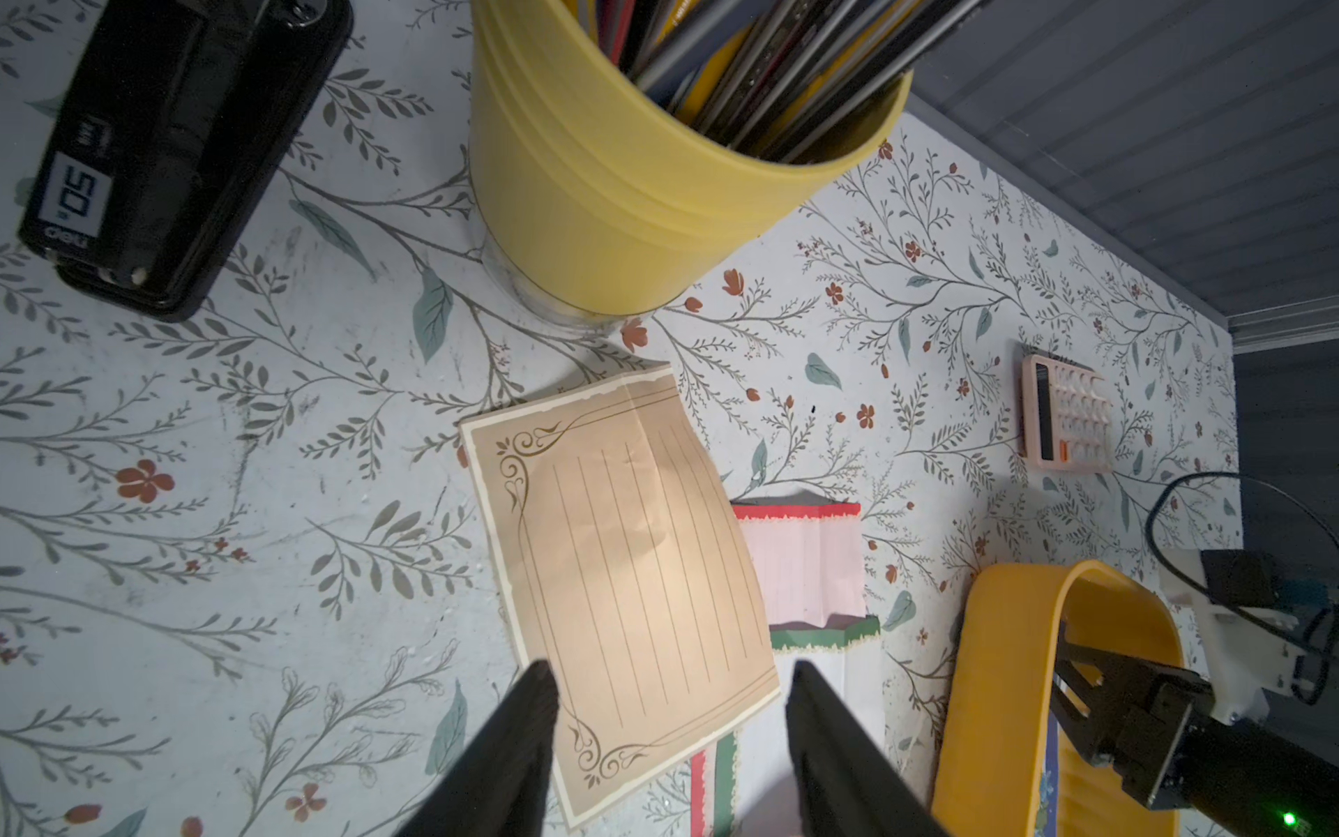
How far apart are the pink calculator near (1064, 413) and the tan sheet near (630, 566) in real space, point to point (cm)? Around 38.7 cm, point to point.
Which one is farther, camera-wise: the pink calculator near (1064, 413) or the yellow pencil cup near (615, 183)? I think the pink calculator.
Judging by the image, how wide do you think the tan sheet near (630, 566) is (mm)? I'd put it at 126 mm.
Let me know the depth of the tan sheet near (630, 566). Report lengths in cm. It's 23.2 cm away.
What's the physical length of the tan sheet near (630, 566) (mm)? Looks like 185 mm.
